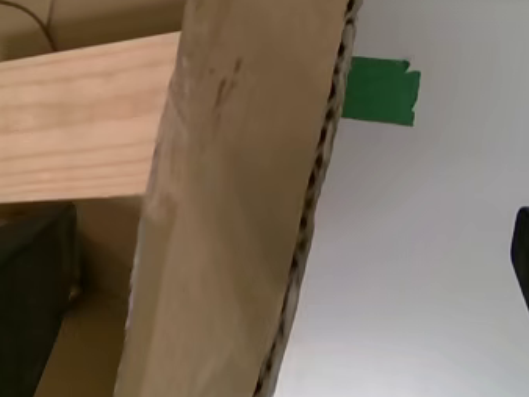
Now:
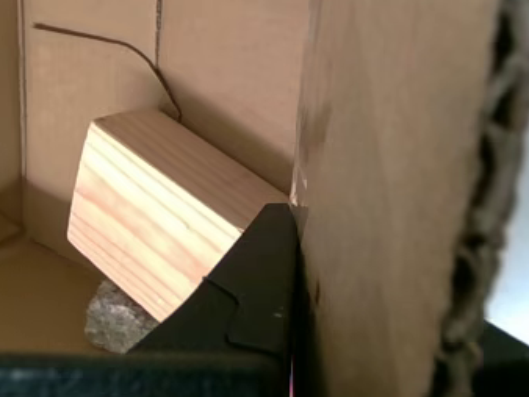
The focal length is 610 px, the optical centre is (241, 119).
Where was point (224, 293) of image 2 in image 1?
on the gripper
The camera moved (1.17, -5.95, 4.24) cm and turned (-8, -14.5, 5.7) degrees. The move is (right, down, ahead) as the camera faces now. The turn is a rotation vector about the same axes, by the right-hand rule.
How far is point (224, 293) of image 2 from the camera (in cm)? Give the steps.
Match in image 1: it moves with the camera, so can't triangulate
Estimated depth ≈ 7.1 cm
